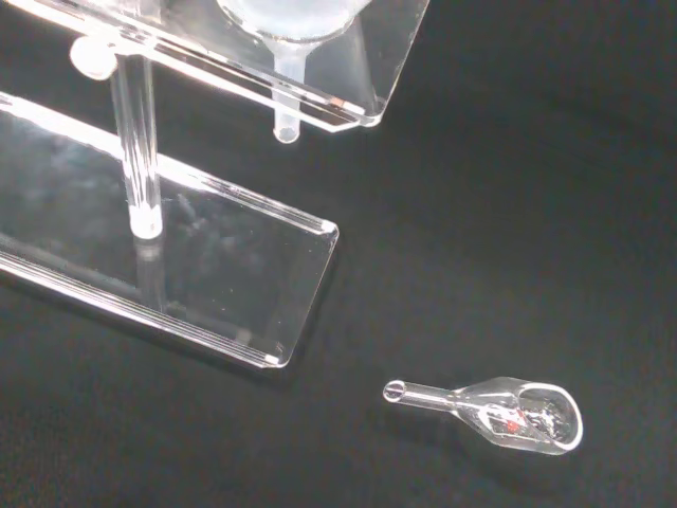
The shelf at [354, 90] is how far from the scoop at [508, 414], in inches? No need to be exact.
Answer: around 9 in
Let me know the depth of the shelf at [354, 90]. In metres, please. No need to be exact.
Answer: around 0.19 m
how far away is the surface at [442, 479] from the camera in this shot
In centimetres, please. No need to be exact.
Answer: around 33 cm
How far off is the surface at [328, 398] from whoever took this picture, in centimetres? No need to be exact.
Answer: around 34 cm
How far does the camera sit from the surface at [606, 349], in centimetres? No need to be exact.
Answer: around 39 cm
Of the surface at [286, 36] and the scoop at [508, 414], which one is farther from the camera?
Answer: the scoop at [508, 414]
